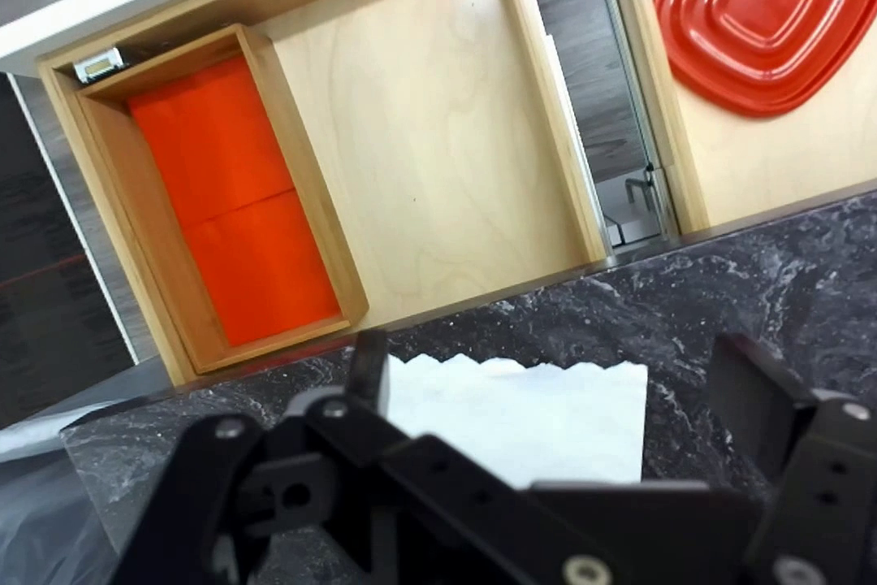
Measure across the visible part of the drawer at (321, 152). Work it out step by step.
Actual size ≈ 38.7 cm
Opposite edges: (100, 214), (563, 85)
Size in pixels = √((563 − 100)² + (214 − 85)²) = 481 px
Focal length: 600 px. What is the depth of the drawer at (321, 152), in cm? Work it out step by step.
Distance from the camera = focal length × actual size / size in pixels = 600 × 38.7 / 481 = 48.3 cm
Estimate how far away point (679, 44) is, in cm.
47.8
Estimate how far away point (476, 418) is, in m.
0.410
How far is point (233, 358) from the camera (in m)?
0.533
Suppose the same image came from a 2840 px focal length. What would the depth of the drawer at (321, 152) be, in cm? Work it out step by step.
Distance from the camera = focal length × actual size / size in pixels = 2840 × 38.7 / 481 = 228.5 cm
